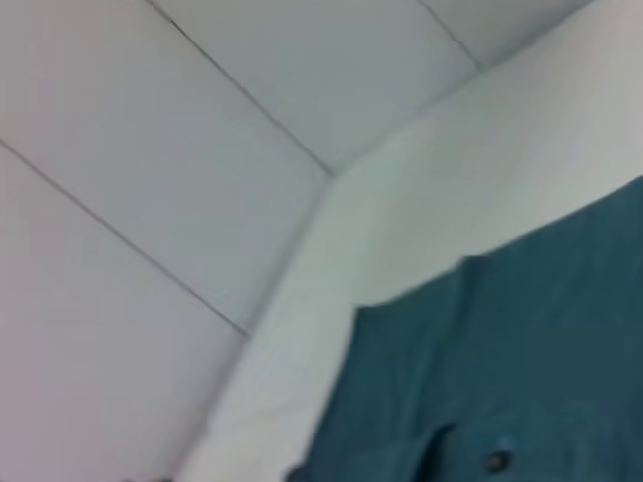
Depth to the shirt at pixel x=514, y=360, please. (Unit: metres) About 0.540 metres.
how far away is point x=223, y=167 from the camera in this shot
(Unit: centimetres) About 123.3 centimetres.
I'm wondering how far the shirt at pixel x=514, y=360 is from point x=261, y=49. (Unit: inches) About 32.9 inches.
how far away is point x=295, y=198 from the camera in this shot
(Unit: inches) About 51.5 inches.
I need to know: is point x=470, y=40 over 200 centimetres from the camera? No.
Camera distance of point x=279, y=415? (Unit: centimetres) About 82.3 centimetres.
